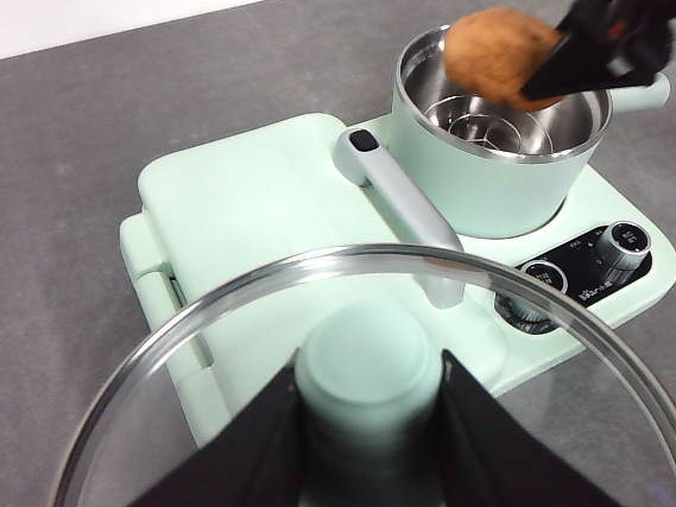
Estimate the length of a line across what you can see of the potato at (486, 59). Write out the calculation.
Physical size ≈ 6.8 cm
Edges: (444, 59), (542, 59)
Size in the image = 542 − 444 = 98 px
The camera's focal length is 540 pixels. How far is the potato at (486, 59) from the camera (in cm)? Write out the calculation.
Distance = focal length × physical size / size in the image = 540 × 6.8 / 98 = 37.5 cm
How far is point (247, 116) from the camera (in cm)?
56.1
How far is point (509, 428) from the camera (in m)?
0.086
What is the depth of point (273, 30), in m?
0.661
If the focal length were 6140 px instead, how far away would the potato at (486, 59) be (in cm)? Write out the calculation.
Distance = focal length × physical size / size in the image = 6140 × 6.8 / 98 = 426.0 cm
